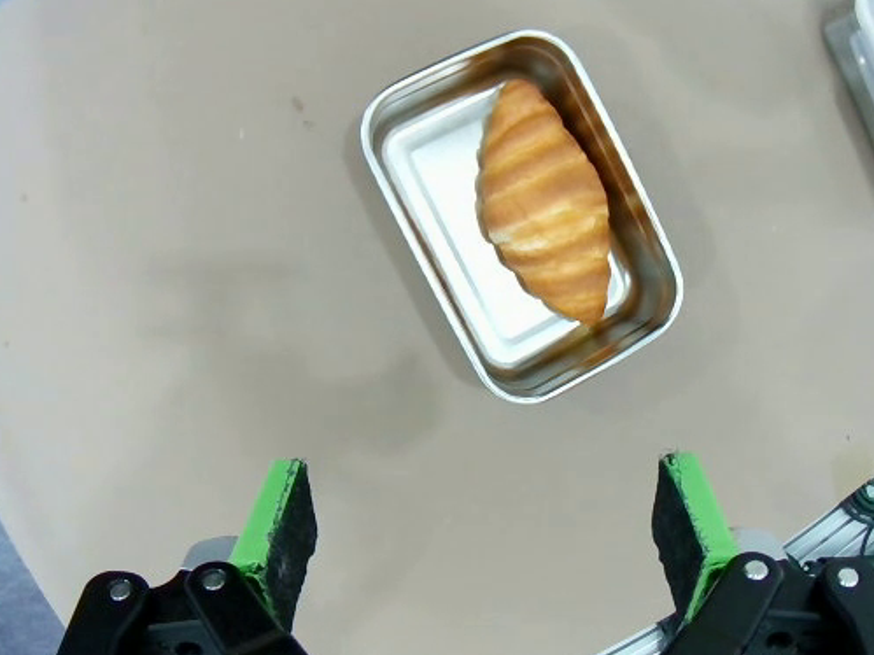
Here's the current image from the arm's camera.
Prompt: For my lab report, what is the width of the croissant seen at column 543, row 202? [cm]
Response: ~7.0 centimeters

